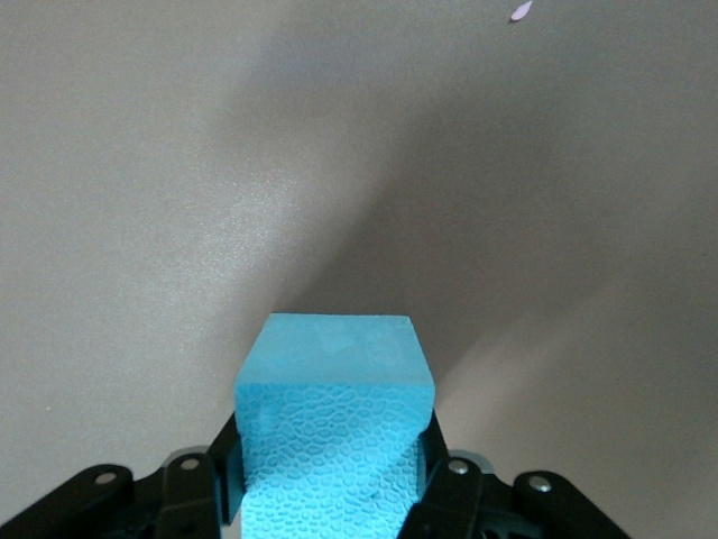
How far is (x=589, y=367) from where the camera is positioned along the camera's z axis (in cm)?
19.7

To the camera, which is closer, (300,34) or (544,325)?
(300,34)

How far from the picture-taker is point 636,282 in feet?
0.62

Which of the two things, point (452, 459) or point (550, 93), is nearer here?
point (452, 459)

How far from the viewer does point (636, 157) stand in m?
0.18

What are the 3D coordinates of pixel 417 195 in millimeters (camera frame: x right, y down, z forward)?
(22, -32, 177)

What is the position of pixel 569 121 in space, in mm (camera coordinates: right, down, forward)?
(82, -61, 172)

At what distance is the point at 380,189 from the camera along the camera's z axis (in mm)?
175

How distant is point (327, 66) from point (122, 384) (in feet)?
0.53

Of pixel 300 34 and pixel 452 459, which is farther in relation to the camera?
pixel 300 34

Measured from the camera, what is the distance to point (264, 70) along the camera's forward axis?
163 mm

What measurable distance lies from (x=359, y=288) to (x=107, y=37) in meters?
0.13

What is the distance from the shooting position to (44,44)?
0.520 ft

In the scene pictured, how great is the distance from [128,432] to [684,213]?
0.862 feet

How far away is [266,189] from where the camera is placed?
17.4cm

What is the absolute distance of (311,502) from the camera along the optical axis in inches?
5.14

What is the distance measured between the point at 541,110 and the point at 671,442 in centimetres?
17.0

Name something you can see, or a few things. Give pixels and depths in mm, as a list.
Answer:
- sky-blue foam-like cube [334, 432]: 127 mm
